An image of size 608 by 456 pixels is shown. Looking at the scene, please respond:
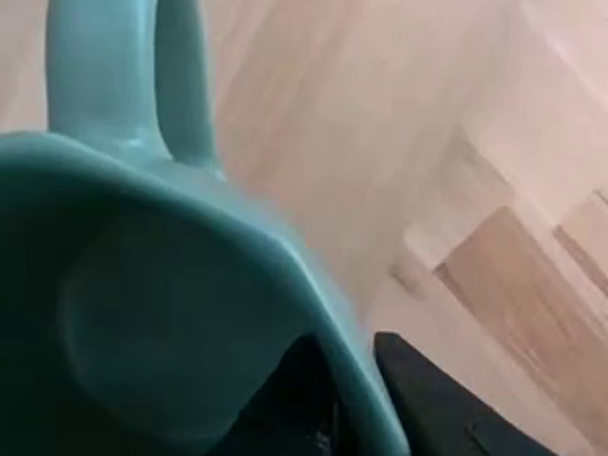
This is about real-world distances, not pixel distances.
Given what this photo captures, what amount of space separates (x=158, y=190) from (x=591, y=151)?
217 mm

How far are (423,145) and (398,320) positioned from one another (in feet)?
0.259

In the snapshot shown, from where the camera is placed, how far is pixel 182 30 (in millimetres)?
111

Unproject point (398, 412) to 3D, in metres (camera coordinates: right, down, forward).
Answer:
(0.012, 0.023, 0.080)

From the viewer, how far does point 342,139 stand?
0.639ft

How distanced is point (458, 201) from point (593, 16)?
0.086 metres

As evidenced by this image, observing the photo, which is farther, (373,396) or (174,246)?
(174,246)

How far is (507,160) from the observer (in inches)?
9.66

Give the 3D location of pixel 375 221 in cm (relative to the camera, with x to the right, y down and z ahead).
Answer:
(2.2, -0.2, 19.7)

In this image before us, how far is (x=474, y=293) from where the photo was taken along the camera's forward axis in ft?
0.812

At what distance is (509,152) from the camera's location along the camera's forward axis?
0.245 metres

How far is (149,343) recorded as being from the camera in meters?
0.132

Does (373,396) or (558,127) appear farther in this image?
(558,127)

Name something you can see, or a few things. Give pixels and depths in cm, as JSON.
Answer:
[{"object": "teal mug", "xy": [22, 312], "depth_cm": 11.9}]

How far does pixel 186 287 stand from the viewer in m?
0.129

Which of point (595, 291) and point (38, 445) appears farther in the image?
point (595, 291)

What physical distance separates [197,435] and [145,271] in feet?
0.126

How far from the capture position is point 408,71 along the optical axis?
19.5 cm
